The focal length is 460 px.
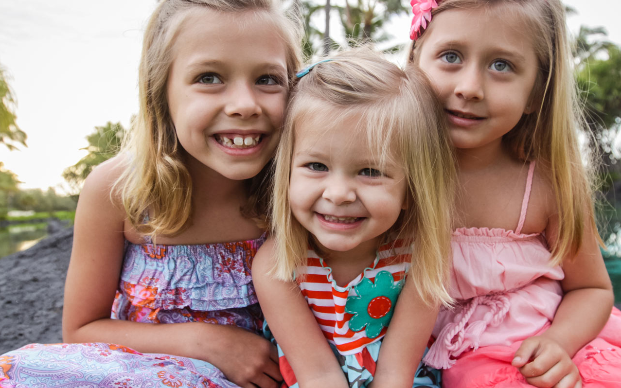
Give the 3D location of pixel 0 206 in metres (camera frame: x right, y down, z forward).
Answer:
(-15.91, 0.63, 24.33)

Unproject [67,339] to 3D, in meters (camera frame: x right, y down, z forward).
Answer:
(-0.91, 0.54, 1.77)

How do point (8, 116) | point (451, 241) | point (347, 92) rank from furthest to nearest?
point (8, 116) > point (451, 241) > point (347, 92)

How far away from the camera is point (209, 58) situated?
4.68 feet

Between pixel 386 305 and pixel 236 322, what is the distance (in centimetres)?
61

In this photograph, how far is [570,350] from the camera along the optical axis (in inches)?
60.5

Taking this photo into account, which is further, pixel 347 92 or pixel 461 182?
pixel 461 182

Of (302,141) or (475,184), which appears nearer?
(302,141)

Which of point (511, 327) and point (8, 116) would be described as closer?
point (511, 327)

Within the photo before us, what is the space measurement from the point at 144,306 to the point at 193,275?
0.22 metres

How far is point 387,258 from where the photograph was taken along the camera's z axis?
1.48m

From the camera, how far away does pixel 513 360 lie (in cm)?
141

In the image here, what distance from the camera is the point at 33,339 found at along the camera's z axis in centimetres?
280

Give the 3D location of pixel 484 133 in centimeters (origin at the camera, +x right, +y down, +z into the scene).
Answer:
(57, -20, 148)

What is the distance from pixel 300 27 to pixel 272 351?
1279mm

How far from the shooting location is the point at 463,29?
57.6 inches

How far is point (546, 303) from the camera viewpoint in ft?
5.43

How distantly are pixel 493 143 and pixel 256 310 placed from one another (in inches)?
43.7

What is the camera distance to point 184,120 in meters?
1.48

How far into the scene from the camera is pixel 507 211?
1656mm

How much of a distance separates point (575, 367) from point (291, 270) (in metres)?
0.97

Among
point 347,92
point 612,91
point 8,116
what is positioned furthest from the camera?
point 612,91

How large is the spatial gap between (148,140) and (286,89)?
0.53 m
